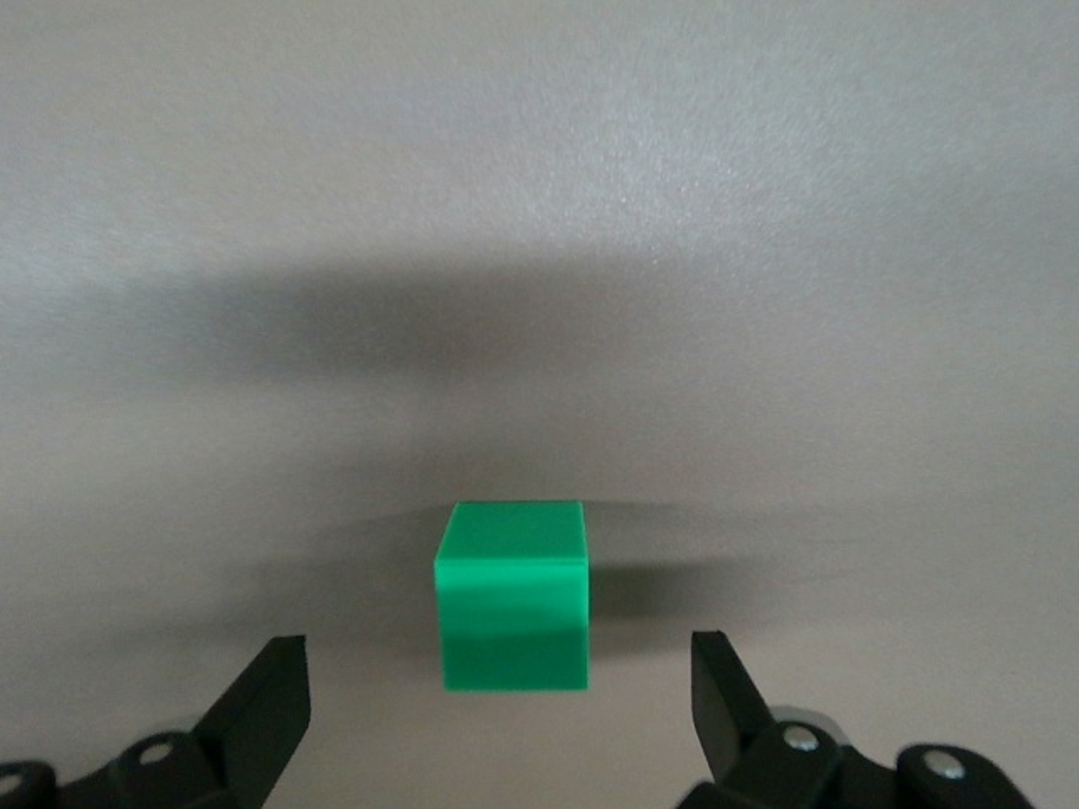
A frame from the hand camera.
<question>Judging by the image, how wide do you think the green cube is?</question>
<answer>3.5 cm.</answer>
